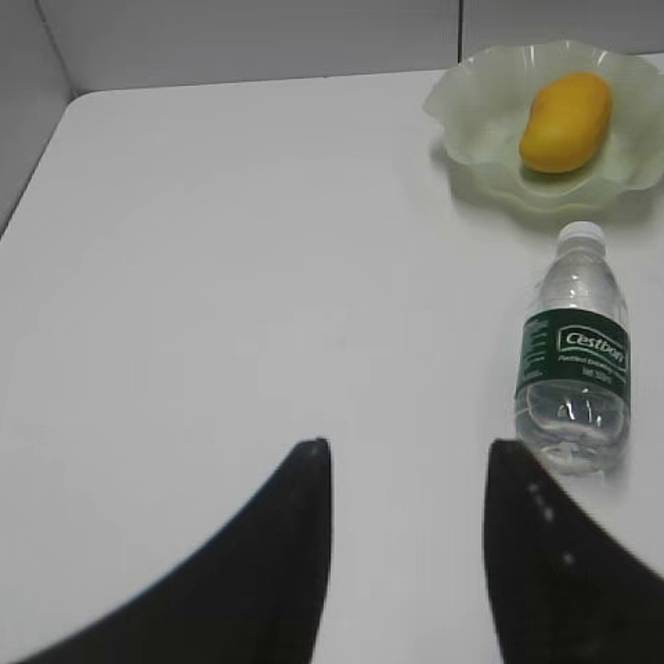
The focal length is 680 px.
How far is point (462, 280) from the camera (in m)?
0.495
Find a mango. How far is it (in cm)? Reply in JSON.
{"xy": [565, 132], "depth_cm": 54.0}
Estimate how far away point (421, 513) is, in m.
0.374
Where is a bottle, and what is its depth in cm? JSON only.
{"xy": [574, 376], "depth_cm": 34.9}
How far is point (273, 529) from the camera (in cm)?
8.7
